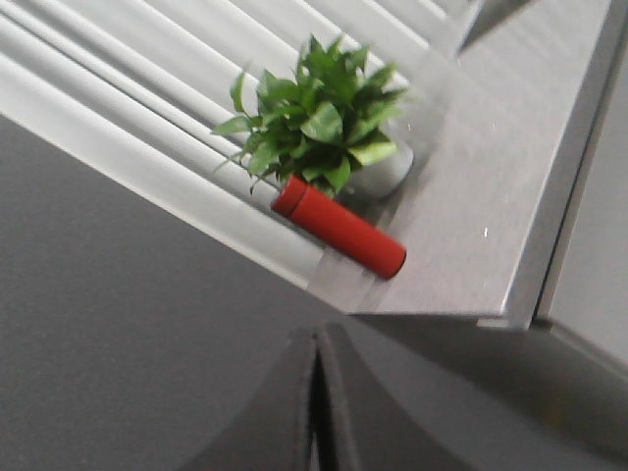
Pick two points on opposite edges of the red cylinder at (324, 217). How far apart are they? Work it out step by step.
True span ≈ 21.7 cm
Edge pixels: (281, 191), (400, 265)
Span in pixels = √((400 - 281)² + (265 - 191)²) = 140 px
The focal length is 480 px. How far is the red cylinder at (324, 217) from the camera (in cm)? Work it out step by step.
Depth = focal length · true span / span in pixels = 480 · 21.7 / 140 = 74.4 cm
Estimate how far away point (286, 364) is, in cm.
9.2
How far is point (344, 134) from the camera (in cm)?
84.2
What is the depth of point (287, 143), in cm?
85.1
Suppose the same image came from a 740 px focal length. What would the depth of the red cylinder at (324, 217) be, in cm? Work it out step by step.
Depth = focal length · true span / span in pixels = 740 · 21.7 / 140 = 114.7 cm
